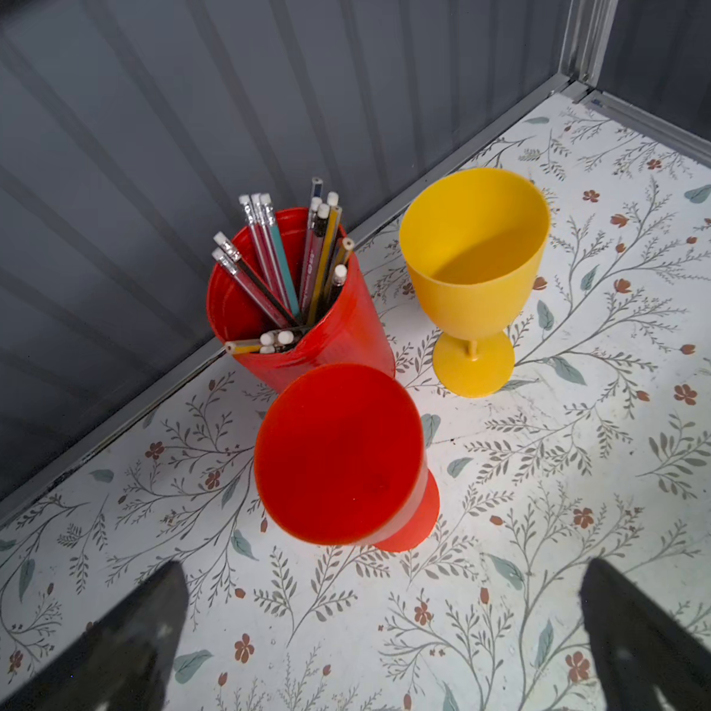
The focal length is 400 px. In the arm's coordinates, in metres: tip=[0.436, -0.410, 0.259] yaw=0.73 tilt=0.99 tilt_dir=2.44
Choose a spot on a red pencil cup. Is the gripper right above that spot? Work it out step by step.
Red pencil cup: pixel (348, 336)
Going straight down, the gripper lands at: (445, 592)
Error right in the picture: about -0.043 m
Error up in the picture: about 0.138 m
Picture right, in the arm's axes = (cos(yaw), sin(yaw)) = (cos(0.73), sin(0.73)) = (0.745, 0.667)
Picture up, in the arm's axes = (-sin(yaw), cos(yaw)) = (-0.667, 0.745)
Move = error right * picture right + error up * picture up = -0.043 * (0.745, 0.667) + 0.138 * (-0.667, 0.745) = (-0.124, 0.074) m
Goal = tip + move = (0.436, -0.410) + (-0.124, 0.074) = (0.312, -0.336) m
Length of the move = sqrt((-0.124)^2 + 0.074^2) = 0.144 m
Lined up (within 0.02 m)? 0.144 >= 0.02, so no
